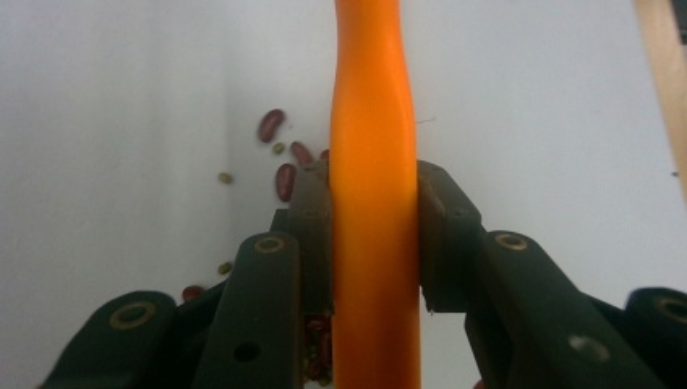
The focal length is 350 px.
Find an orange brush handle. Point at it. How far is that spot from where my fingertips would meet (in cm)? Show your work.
Where the fingertips would meet: pixel (370, 214), depth ≈ 11.2 cm
Orange brush handle: pixel (373, 162), depth ≈ 7.6 cm
Forward = object depth − fingertip depth = 7.6 − 11.2 = -3.6 cm
Right of the fingertips ≈ -0.2 cm
Down from the fingertips ≈ -1.3 cm
Straight-line distance = √(forward² + right² + down²) = √((-3.6)² + (-0.2)² + (-1.3)²) = 3.8 cm
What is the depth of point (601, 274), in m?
0.22
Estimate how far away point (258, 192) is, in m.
0.15
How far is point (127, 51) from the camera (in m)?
0.14
